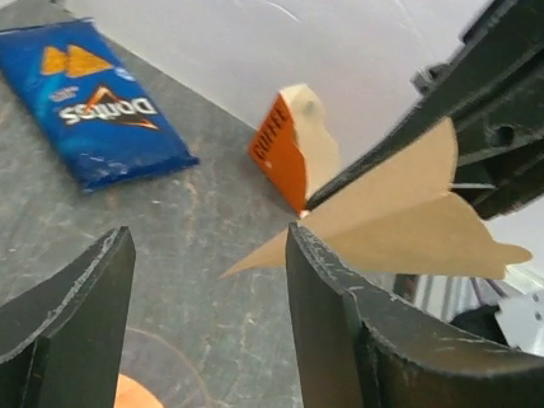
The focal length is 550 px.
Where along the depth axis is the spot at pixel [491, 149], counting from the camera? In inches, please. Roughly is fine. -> 9 in.
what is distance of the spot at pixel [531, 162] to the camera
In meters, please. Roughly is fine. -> 0.23 m.
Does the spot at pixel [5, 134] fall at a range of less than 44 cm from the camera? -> Nope.
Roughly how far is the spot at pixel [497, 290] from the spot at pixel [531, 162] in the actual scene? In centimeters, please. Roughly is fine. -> 67 cm.
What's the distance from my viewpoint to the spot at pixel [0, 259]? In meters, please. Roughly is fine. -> 0.55 m.
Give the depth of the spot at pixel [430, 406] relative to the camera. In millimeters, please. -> 54 mm.
